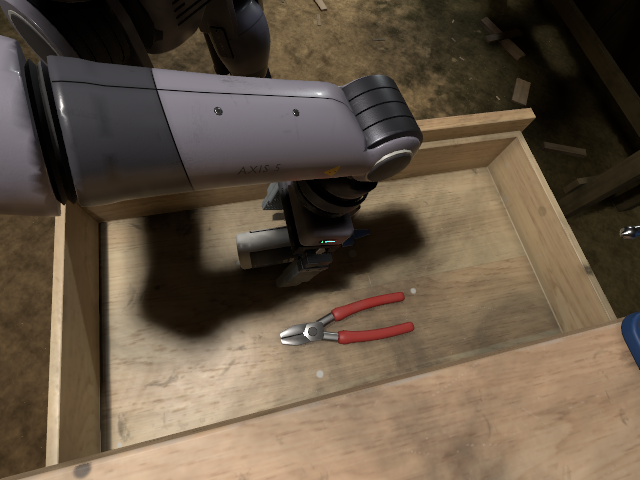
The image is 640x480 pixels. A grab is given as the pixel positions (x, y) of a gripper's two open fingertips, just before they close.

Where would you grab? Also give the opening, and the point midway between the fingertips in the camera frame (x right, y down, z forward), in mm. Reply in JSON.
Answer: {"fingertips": [[340, 298], [352, 353]], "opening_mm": 71, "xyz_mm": [34, 110, 447]}

